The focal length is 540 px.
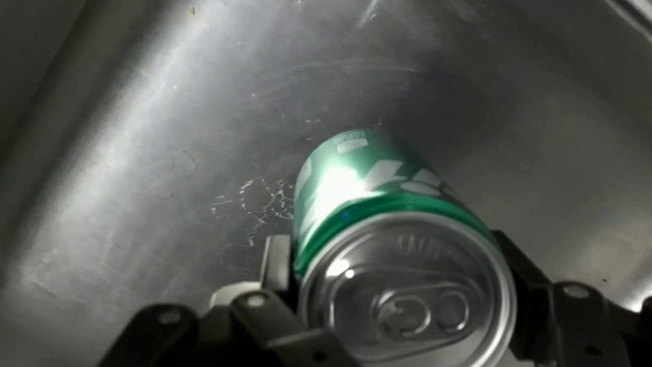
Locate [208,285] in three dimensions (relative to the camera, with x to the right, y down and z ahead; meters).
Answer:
(-0.084, 0.072, 0.378)

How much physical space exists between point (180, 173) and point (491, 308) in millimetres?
255

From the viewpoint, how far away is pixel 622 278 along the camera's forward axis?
0.385m

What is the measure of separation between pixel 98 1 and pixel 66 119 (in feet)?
0.255

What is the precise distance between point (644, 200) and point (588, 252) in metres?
0.047

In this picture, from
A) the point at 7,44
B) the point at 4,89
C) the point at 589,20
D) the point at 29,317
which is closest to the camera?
the point at 7,44

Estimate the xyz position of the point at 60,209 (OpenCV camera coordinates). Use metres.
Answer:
(-0.182, 0.018, 0.359)

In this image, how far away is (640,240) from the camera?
0.376 meters

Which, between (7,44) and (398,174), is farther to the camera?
(7,44)

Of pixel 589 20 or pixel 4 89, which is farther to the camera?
pixel 589 20

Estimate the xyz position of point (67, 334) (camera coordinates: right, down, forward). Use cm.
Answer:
(-19.2, 11.2, 38.4)

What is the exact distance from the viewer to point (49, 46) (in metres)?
0.292

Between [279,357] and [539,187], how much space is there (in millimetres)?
304

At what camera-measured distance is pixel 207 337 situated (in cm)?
11.5

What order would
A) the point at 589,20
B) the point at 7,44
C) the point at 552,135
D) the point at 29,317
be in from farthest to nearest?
the point at 29,317 → the point at 552,135 → the point at 589,20 → the point at 7,44

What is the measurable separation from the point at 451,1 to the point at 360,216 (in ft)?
0.727

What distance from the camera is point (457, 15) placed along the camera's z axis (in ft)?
1.060

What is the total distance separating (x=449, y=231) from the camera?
13.8 cm

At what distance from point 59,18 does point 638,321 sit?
286 millimetres

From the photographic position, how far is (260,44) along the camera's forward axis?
32.8 centimetres

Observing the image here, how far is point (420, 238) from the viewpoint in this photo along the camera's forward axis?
0.454 feet

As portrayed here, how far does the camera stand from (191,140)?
0.346 m
